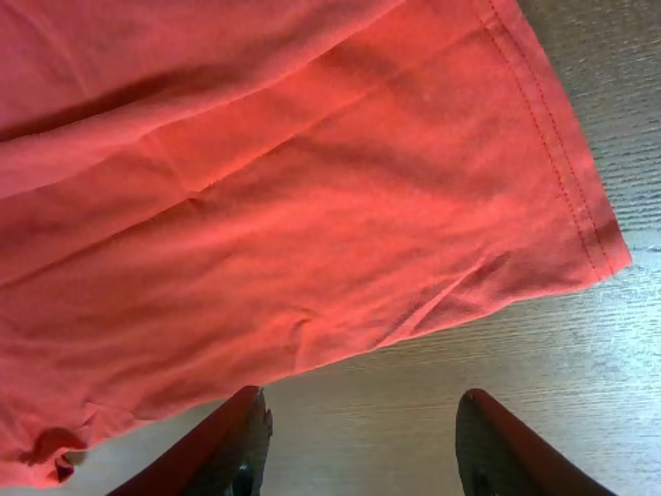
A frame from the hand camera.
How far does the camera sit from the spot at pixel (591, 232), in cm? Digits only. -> 19.0
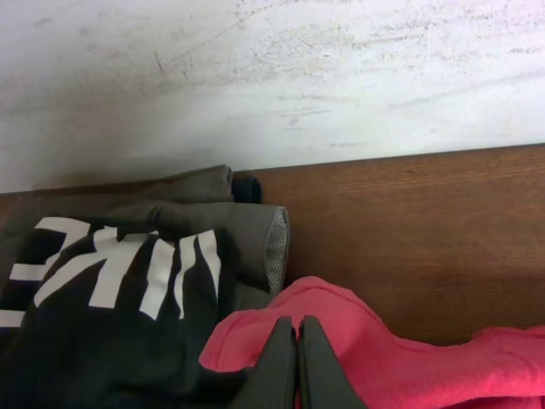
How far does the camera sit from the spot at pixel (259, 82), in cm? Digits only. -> 24.9
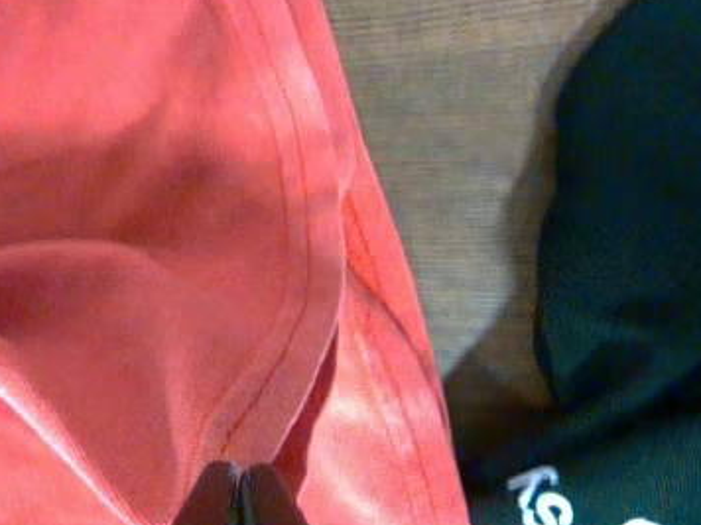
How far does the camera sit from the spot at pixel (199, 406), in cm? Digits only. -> 17.2
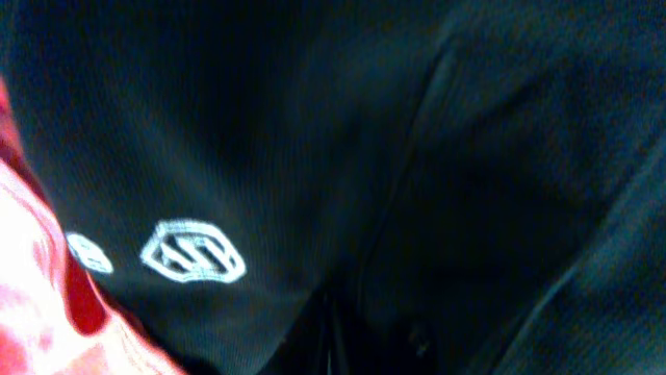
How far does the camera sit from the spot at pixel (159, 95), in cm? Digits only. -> 7.2
